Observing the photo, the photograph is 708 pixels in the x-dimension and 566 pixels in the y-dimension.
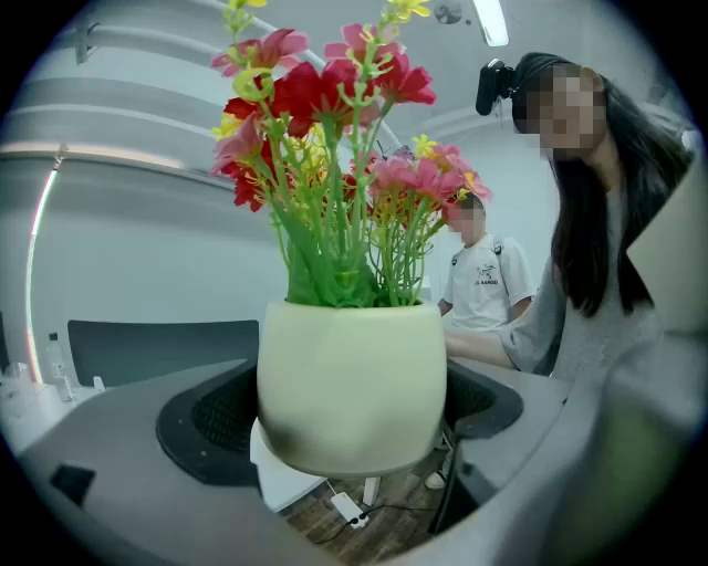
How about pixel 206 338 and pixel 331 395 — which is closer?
pixel 331 395

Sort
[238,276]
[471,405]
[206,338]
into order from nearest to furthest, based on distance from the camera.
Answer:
1. [471,405]
2. [206,338]
3. [238,276]

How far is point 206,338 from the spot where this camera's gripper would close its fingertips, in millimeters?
711

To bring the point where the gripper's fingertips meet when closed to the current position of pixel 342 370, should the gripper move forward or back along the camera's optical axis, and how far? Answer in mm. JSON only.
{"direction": "back", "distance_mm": 61}

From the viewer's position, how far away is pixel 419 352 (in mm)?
55

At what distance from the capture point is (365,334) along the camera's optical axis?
51mm

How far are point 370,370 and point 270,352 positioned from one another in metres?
0.038

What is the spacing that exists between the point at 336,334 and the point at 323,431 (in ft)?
0.124

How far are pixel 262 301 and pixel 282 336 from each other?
1058mm

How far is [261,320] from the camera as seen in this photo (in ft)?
3.091

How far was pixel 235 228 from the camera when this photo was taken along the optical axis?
815 millimetres

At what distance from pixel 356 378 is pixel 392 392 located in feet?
0.044

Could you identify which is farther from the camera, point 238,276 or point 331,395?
point 238,276

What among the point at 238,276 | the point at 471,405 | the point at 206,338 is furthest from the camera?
the point at 238,276

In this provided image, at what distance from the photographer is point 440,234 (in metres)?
1.623

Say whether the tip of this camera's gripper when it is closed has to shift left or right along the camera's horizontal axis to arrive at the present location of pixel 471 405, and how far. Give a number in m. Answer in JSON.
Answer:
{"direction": "right", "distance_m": 0.037}

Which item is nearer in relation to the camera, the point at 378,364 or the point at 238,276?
the point at 378,364

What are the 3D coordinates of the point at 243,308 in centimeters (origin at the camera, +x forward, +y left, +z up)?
(86.0, 64.4, -15.9)

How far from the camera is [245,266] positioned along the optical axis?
2.852 ft

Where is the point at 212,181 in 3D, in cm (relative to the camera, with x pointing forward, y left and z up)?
(67.0, 78.1, 55.1)

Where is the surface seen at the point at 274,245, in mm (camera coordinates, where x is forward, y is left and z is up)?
(1024, 526, 235)

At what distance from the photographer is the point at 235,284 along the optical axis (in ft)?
2.703

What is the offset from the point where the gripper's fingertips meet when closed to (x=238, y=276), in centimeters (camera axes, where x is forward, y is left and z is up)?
(73.0, 67.2, 8.1)

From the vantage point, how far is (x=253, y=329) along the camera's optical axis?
0.659 meters

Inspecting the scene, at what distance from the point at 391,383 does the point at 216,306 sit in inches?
40.36

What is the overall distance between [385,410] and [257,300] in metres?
1.068

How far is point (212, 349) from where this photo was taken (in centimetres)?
50.9
